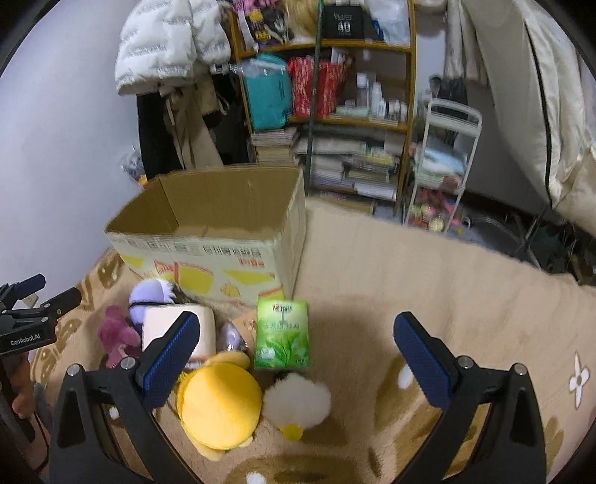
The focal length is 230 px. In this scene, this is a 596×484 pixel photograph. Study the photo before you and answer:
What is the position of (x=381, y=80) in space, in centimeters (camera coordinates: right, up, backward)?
(38.0, 75.0, -77.7)

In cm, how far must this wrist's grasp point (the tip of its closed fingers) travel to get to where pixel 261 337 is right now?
10.3

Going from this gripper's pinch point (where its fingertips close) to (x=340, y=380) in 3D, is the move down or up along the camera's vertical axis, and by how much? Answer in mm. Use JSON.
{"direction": "down", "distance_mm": 102}

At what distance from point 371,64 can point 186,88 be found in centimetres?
83.3

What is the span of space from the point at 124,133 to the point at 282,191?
1.117m

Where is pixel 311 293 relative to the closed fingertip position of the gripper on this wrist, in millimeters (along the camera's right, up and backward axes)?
(18, -22, -155)

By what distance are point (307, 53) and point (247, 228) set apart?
0.779 meters

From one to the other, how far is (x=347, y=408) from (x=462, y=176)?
0.790m

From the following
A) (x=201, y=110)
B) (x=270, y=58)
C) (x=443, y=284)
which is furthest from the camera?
(x=201, y=110)

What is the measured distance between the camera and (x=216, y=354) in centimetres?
20.2

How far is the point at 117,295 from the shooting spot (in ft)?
0.997

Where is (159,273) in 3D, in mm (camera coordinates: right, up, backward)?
(-183, -35, -265)

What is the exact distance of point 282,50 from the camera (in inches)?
24.99

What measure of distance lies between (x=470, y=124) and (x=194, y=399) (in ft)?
2.851

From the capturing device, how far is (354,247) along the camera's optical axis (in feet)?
1.100

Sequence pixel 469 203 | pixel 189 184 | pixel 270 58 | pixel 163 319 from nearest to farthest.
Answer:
pixel 163 319, pixel 189 184, pixel 270 58, pixel 469 203

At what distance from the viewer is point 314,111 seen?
28.98 inches

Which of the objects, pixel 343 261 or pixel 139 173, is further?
pixel 139 173

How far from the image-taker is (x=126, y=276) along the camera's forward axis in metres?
0.330

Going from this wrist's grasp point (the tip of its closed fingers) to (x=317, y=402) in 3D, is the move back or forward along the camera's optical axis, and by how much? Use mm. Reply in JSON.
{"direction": "forward", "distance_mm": 35}

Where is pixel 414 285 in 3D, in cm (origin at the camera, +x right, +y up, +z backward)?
(15.8, -5.1, -27.7)

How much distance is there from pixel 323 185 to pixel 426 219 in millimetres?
489

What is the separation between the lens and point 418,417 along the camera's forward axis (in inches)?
6.43

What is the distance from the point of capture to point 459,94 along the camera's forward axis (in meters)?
0.439

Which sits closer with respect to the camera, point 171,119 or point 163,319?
point 163,319

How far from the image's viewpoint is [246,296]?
0.259 metres

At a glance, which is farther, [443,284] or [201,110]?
[201,110]
